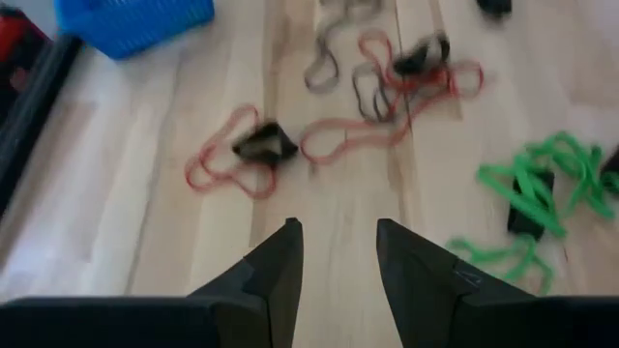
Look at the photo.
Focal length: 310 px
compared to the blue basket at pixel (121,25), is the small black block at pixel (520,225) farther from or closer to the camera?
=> closer
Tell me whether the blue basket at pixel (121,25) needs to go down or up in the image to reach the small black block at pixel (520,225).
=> down
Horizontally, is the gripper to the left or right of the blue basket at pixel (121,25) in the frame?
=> right
